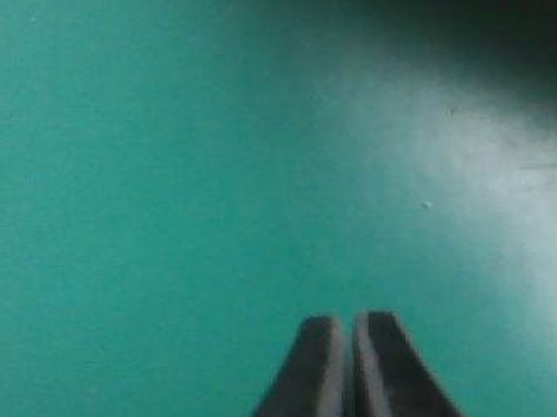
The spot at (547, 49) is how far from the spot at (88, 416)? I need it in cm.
I get 13.1 centimetres.
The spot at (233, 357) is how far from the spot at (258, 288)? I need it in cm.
I get 1.6 centimetres.
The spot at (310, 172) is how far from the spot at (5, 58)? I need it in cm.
I get 8.0 centimetres.
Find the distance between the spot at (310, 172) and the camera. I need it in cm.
The spot at (310, 172) sits about 18.5 centimetres away.
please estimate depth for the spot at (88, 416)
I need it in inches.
About 7.7 inches.
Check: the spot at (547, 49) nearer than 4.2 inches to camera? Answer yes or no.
No.
